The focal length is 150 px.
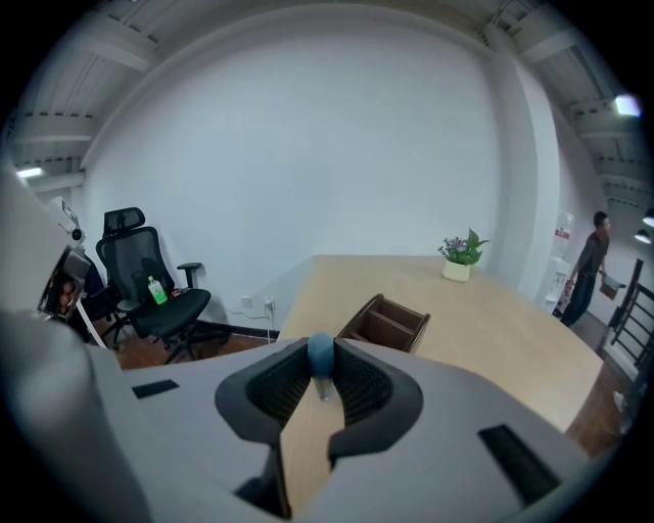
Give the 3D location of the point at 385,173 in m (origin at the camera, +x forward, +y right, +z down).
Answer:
(0.750, 0.335, -0.491)

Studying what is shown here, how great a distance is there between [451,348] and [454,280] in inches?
16.77

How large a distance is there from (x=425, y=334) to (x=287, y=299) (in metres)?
0.895

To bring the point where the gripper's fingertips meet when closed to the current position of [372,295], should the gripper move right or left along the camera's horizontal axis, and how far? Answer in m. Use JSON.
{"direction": "right", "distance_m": 0.166}

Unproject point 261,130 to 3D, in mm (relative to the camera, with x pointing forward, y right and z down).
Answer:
(691, -367, -761)

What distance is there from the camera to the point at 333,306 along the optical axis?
17.66 inches

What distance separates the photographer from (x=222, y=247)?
942 mm

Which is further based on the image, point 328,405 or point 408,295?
point 408,295

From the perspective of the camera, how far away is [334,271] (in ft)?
2.313

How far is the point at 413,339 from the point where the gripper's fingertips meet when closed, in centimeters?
16.1

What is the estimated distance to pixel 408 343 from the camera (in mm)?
183

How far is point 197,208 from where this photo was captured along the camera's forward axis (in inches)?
33.66

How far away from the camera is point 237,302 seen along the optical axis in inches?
42.67

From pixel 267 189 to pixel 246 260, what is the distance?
47.8cm

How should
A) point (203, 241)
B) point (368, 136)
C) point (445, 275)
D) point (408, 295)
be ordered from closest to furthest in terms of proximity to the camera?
point (408, 295), point (445, 275), point (368, 136), point (203, 241)

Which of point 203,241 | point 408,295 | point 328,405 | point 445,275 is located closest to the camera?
point 328,405

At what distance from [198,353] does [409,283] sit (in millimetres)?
1614

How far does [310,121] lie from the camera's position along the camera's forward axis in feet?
2.197

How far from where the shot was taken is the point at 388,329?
0.226m

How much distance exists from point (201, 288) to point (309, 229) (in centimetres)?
101.9

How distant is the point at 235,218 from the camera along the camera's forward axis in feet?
2.867

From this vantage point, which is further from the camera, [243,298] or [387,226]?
[243,298]

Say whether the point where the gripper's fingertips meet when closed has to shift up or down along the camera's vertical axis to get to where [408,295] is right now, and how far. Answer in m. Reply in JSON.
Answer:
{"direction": "down", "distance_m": 0.062}

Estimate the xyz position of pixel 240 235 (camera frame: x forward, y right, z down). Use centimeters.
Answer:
(90.9, -53.8, -17.1)

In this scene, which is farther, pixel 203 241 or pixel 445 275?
pixel 203 241

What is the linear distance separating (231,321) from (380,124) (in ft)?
5.750

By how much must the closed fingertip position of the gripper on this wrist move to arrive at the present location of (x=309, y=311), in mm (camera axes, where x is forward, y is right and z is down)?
(324, -38, 88)
